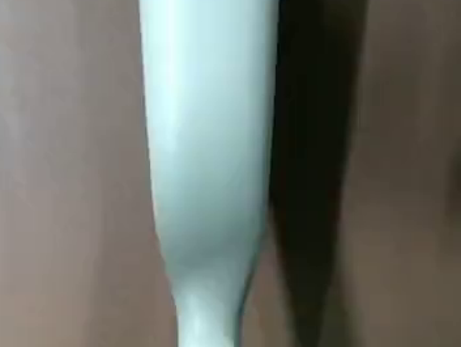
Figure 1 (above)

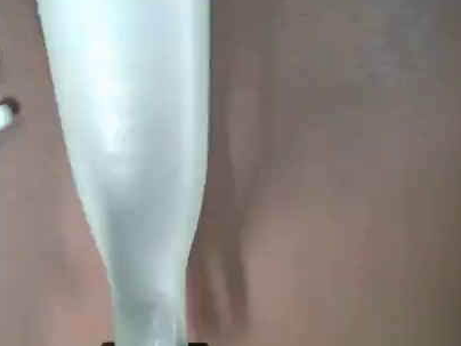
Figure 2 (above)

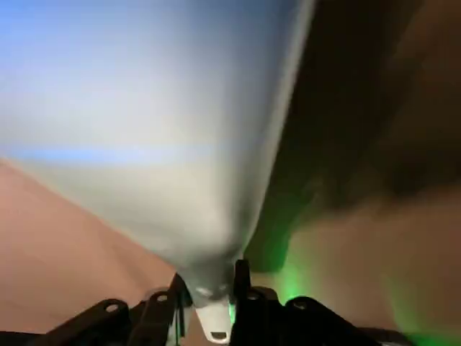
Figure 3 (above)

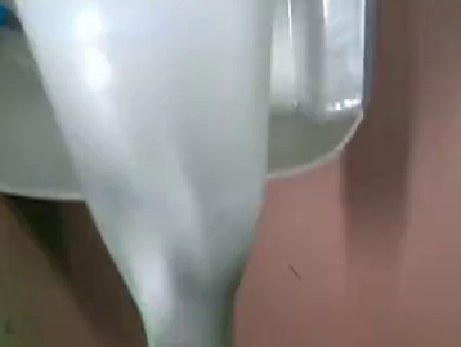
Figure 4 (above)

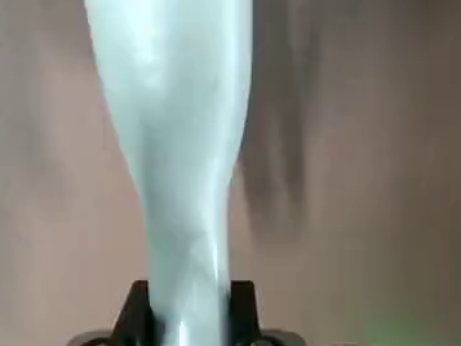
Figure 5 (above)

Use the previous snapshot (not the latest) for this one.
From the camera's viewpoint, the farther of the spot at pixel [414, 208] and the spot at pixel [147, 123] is the spot at pixel [414, 208].
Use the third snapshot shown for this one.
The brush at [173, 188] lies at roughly one hundred twenty-eight millimetres from the camera.
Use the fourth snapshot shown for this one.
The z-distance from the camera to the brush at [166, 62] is ninety-nine millimetres.
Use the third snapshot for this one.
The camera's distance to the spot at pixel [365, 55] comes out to eighty-nine millimetres.
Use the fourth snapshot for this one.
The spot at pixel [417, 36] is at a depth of one hundred eighty-three millimetres.
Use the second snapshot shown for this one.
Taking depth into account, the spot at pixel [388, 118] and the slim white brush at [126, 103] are one hundred thirty-two millimetres apart.
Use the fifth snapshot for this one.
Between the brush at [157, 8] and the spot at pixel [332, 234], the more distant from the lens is the spot at pixel [332, 234].
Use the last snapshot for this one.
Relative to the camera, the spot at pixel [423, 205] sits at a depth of two hundred seventy-five millimetres.
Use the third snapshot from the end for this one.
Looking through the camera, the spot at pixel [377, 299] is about two hundred fifty-three millimetres away.
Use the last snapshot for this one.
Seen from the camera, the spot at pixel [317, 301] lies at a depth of two hundred ninety-six millimetres.
